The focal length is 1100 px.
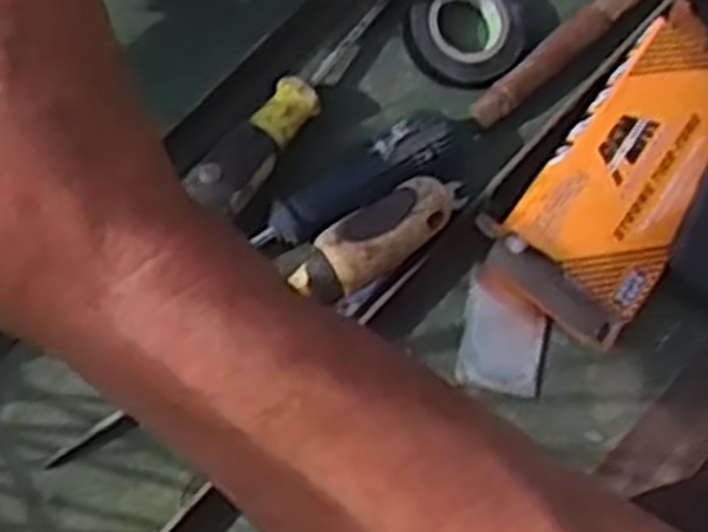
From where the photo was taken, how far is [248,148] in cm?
49.7

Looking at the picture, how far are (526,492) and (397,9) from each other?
0.343 metres

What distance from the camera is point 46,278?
0.662 ft

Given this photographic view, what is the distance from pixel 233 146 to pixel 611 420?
226mm

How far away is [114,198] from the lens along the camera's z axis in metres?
0.207

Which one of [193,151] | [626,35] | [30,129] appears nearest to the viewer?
[30,129]

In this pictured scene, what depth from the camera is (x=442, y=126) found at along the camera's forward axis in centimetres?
50.9

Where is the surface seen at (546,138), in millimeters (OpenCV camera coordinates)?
(92, -61, 533)

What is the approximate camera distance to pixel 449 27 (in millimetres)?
561

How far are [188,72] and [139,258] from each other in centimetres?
30.8

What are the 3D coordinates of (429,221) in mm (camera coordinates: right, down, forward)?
(34, -20, 499)

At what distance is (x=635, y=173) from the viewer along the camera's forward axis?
1.737 ft

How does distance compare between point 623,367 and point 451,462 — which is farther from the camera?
point 623,367

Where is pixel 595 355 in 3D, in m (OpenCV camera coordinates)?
(0.116, 0.043, 0.538)

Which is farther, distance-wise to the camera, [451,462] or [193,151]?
[193,151]

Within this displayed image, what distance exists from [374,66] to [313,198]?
78 mm

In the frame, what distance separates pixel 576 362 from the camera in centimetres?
53.8

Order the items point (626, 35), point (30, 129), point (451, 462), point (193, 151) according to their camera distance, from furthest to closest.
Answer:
1. point (626, 35)
2. point (193, 151)
3. point (451, 462)
4. point (30, 129)

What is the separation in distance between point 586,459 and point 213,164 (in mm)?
229

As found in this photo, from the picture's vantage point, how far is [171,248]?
0.210m

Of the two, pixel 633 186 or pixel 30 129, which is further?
pixel 633 186

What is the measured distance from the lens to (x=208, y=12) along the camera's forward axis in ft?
1.679

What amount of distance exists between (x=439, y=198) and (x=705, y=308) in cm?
16.0
